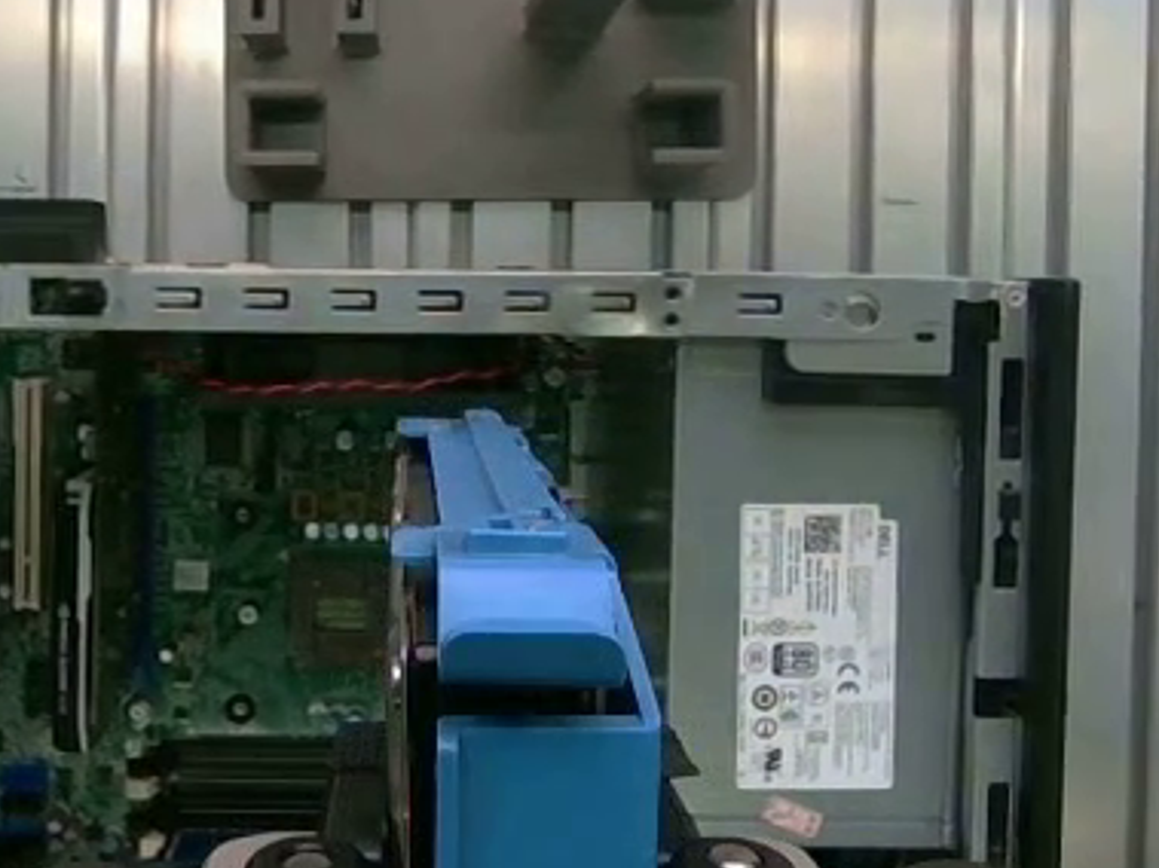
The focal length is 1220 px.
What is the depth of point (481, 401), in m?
0.463
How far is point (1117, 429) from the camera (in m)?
0.487
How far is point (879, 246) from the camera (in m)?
0.484
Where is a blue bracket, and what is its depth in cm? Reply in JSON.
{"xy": [542, 835], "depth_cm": 11.2}
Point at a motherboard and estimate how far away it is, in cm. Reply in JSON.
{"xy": [163, 511], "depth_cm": 46.5}
